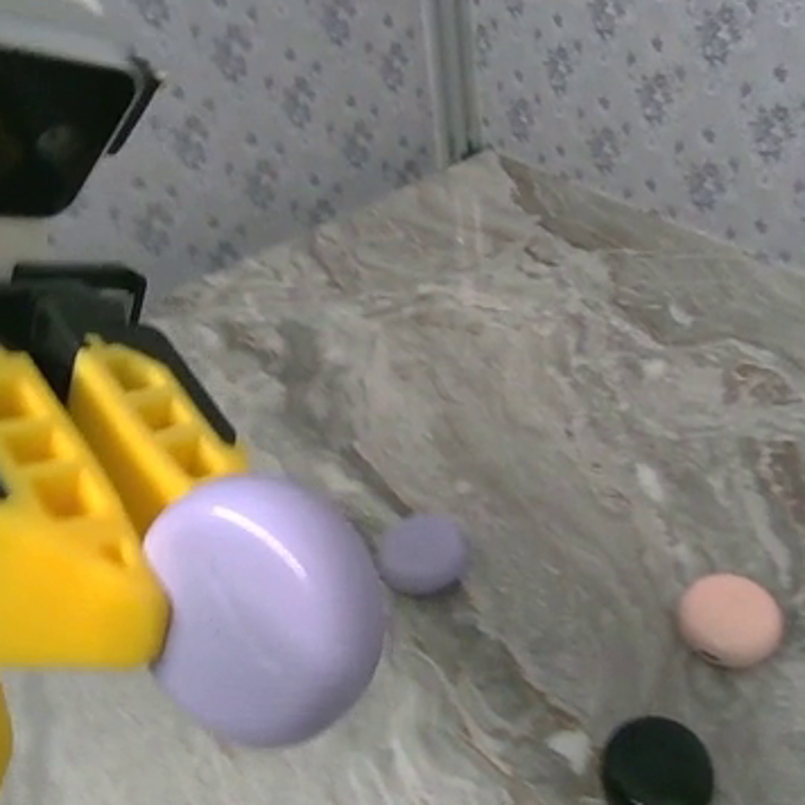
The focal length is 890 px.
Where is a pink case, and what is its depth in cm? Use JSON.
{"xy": [731, 616], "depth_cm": 43.7}
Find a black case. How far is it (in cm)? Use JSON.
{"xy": [656, 772], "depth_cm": 37.9}
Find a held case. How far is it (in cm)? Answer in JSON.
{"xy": [265, 607], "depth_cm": 14.4}
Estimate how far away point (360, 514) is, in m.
0.543
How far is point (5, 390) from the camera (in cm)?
17.2
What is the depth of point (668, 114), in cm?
75.6
